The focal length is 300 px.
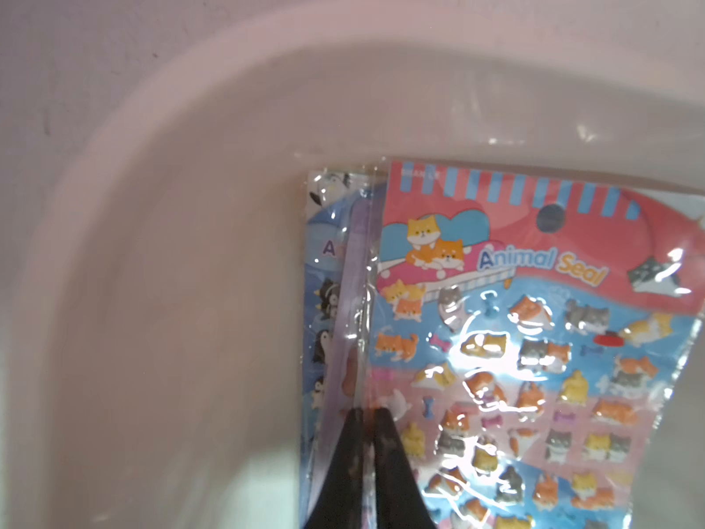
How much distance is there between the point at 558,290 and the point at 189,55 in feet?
0.440

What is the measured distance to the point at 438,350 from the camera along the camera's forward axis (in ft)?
0.319

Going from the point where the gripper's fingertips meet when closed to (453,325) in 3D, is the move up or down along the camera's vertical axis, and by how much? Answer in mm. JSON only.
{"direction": "up", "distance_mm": 30}

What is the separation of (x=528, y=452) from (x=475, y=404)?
0.095ft

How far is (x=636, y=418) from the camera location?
104mm

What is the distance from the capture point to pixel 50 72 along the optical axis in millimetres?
86

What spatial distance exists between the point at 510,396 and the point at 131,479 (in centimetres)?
13.1

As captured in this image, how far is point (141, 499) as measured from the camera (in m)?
0.104

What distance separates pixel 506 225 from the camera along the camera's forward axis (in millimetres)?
91

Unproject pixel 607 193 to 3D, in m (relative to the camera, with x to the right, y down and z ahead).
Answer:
(0.080, -0.021, 0.089)

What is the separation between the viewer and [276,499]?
11.2 cm

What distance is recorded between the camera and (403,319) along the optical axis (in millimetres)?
95

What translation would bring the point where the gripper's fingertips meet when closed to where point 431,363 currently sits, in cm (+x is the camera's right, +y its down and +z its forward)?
(2.2, -1.8, 0.2)

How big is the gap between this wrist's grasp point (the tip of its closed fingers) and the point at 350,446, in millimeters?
20

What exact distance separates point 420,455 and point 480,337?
1.72 inches

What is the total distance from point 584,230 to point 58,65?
0.531 feet

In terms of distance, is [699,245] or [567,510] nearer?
[699,245]

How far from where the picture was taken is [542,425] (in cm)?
10.4

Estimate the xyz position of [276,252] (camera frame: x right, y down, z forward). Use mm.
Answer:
(-26, -4, 103)

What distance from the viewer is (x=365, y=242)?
3.78 inches

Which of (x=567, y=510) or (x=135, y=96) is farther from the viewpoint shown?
(x=567, y=510)

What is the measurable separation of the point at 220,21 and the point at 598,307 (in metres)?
0.147

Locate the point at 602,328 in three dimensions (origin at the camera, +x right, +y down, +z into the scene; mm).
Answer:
(84, 20, 95)

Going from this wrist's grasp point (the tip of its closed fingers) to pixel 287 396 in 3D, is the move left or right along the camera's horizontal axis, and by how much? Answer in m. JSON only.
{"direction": "left", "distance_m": 0.028}
